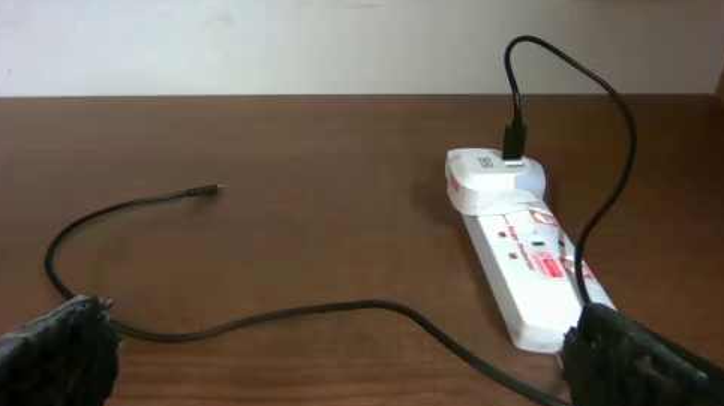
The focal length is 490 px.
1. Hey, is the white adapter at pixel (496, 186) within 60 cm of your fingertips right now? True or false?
True
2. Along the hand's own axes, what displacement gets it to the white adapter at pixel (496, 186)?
Right 11.0 cm / down 10.5 cm / forward 24.3 cm
